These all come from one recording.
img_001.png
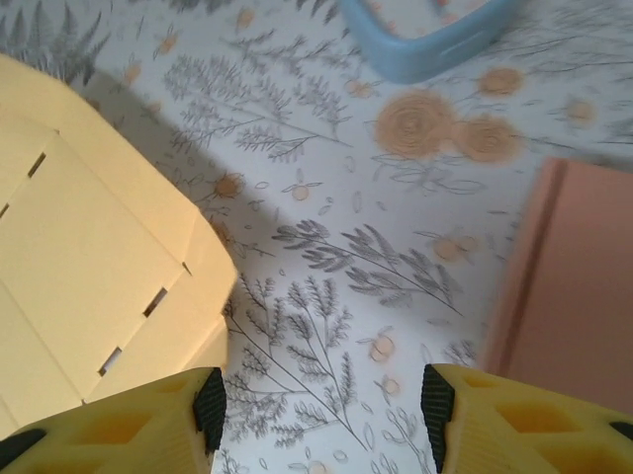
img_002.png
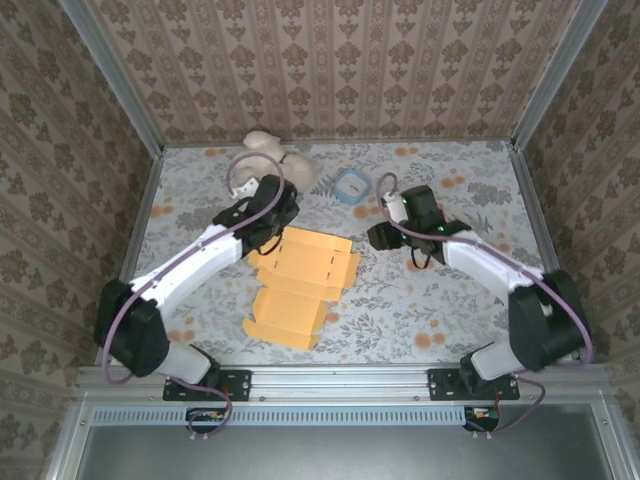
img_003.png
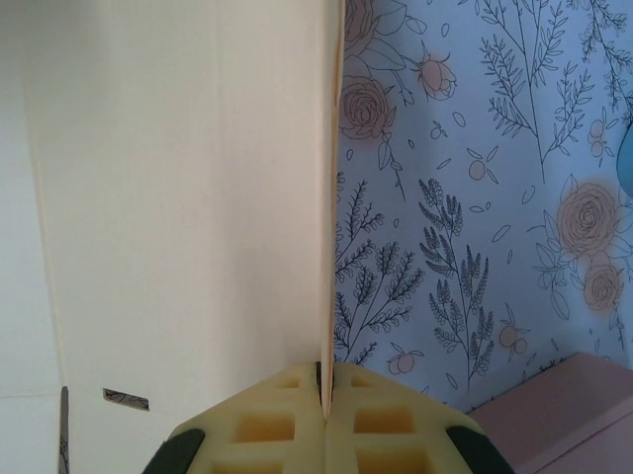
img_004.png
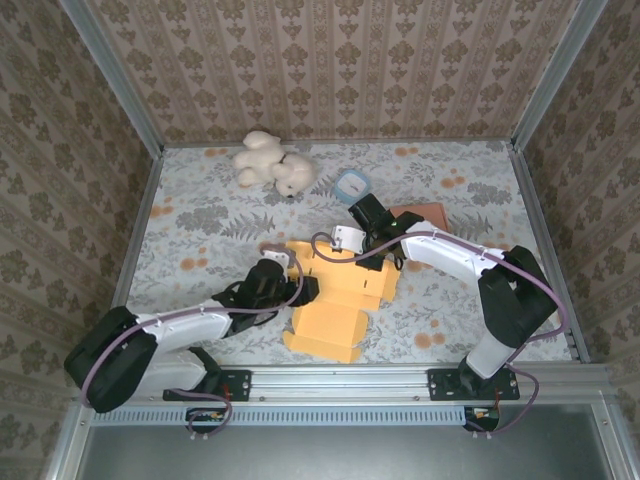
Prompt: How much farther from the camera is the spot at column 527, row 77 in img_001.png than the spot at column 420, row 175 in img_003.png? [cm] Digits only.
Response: 4.5

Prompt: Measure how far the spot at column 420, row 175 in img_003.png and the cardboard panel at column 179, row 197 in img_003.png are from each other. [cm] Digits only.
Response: 10.8

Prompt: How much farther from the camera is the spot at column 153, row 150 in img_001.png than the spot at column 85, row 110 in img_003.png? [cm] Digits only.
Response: 14.4

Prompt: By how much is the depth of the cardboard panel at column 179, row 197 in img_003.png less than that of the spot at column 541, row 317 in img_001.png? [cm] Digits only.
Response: 3.1

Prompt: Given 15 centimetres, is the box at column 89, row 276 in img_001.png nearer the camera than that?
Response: No

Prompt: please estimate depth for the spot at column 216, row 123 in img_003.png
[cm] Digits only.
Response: 11.2

